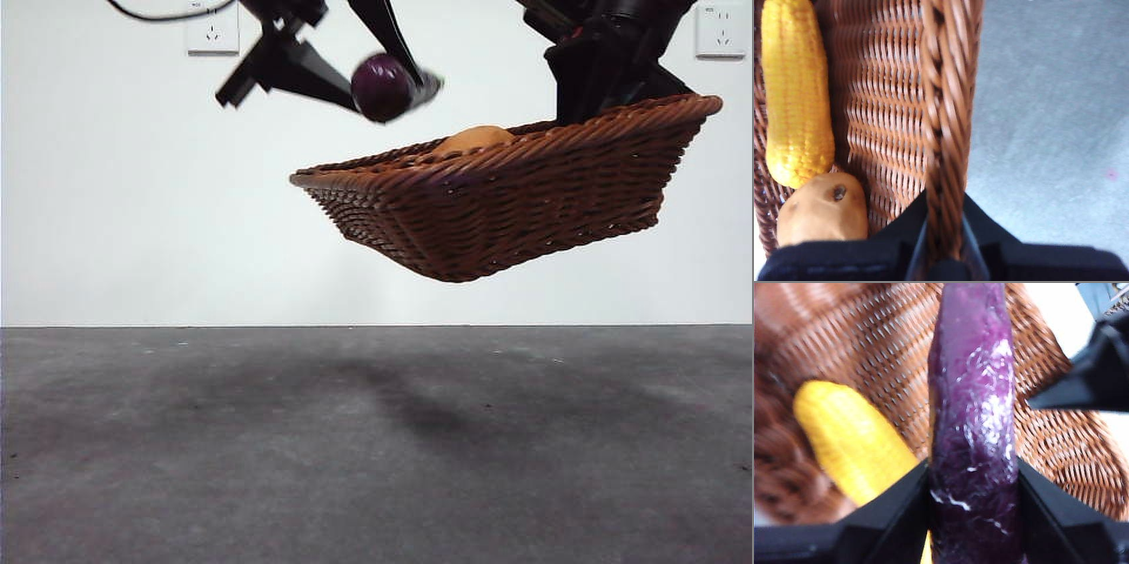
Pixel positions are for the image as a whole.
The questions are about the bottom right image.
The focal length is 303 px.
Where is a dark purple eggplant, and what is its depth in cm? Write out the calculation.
Location: (974, 397)
Endpoints: (930, 406), (1013, 402)
Size in the image = √((1013 - 930)² + (406 - 402)²) = 83 px
Actual size ≈ 2.5 cm
Depth = focal length × actual size / size in the image = 303 × 2.5 / 83 = 9.1 cm
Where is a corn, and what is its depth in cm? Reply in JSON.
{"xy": [848, 437], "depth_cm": 18.9}
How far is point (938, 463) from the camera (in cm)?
8.9
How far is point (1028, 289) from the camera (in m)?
0.219
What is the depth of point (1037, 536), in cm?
8.0
